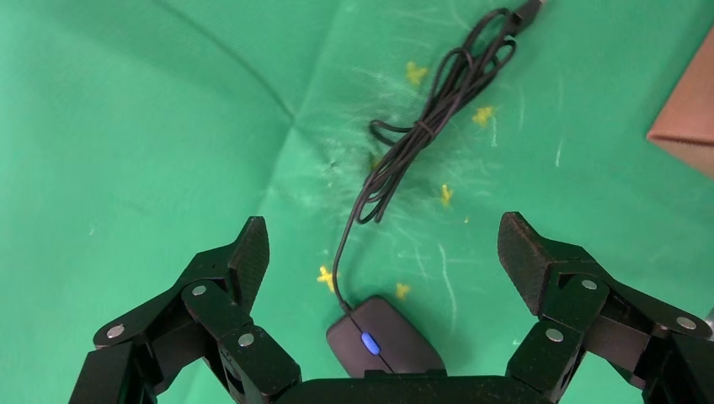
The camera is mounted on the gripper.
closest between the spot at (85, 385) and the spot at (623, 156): spot at (85, 385)
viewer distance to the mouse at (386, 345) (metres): 0.274
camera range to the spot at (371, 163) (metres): 0.240
